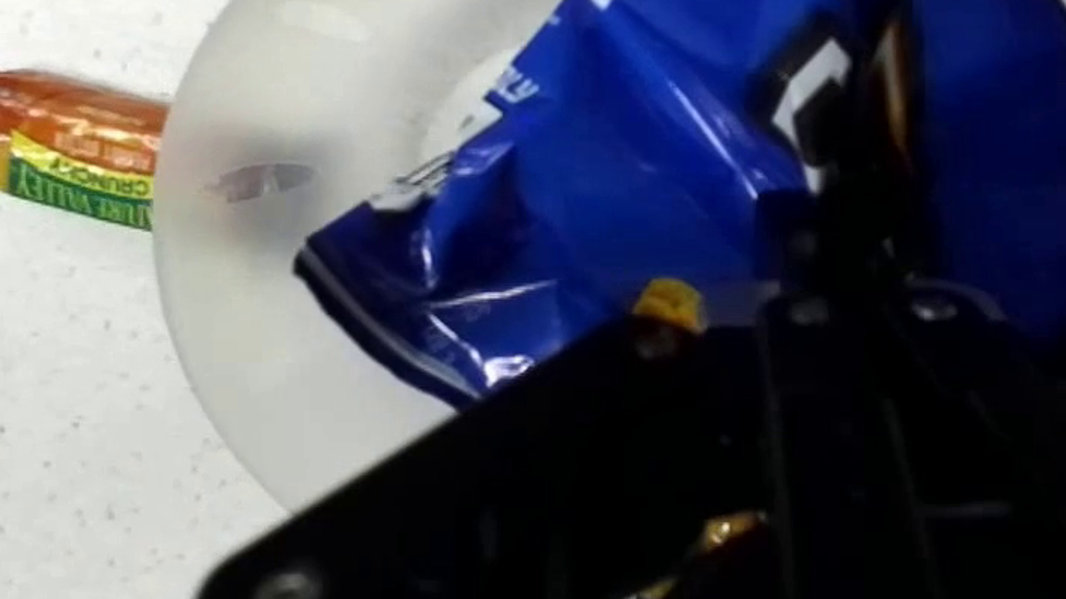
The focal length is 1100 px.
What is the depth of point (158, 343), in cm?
40.8
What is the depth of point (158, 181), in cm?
29.8
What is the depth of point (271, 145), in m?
0.334
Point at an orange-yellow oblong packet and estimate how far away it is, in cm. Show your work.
Location: (65, 143)
Endpoints: (40, 203), (72, 79)
Size in pixels = √((72 - 40)² + (203 - 79)²) = 128 px
Real size ≈ 4.4 cm
Depth = focal length · real size / size in pixels = 1100 · 4.4 / 128 = 37.8 cm
